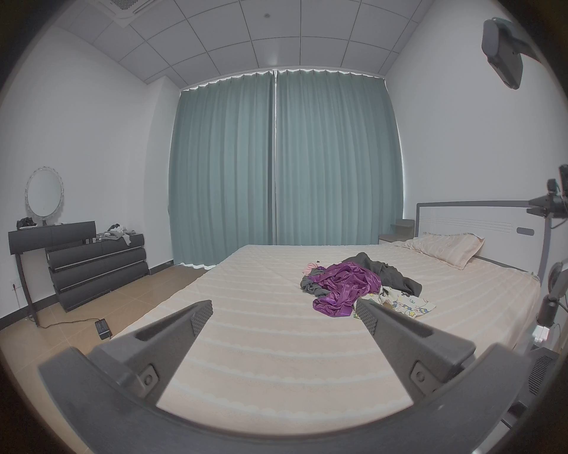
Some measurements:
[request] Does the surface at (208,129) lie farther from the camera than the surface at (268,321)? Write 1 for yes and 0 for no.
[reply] 1
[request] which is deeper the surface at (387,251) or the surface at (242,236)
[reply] The surface at (242,236)
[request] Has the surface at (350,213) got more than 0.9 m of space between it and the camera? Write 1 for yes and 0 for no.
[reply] 1
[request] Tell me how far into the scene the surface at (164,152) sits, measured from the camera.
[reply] 1.74 m
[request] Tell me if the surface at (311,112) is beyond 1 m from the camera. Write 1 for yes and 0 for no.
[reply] 1
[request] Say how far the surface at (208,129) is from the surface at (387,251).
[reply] 2.58 m
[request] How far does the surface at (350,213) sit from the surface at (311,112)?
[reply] 1.40 m
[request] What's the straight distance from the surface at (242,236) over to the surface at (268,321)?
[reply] 1.54 m
